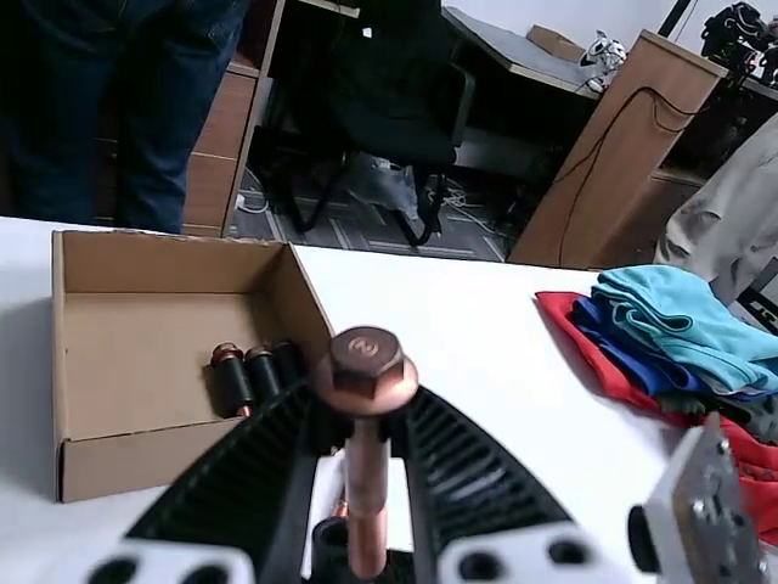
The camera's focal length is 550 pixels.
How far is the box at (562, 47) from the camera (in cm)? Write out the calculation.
Real size ≈ 23.2 cm
Endpoints: (530, 31), (580, 56)
Apparent size = √((580 - 530)² + (56 - 31)²) = 56 px
Depth = focal length × real size / apparent size = 550 × 23.2 / 56 = 227.9 cm
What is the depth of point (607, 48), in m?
2.183
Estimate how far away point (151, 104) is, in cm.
89.1
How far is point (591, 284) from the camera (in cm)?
65.4
